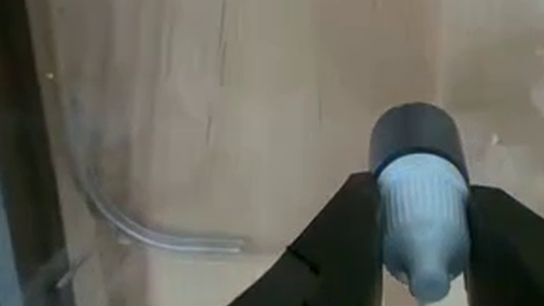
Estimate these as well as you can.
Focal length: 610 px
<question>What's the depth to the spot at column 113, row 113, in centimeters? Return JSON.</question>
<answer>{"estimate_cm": 15.6}</answer>
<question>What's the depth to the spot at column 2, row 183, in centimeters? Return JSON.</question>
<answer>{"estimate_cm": 15.8}</answer>
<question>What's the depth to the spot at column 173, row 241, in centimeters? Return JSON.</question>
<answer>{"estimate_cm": 16.7}</answer>
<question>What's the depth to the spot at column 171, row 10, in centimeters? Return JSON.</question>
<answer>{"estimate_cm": 14.2}</answer>
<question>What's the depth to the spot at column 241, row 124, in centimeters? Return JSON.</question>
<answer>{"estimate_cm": 15.0}</answer>
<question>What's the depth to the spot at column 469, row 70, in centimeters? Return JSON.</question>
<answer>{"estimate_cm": 13.2}</answer>
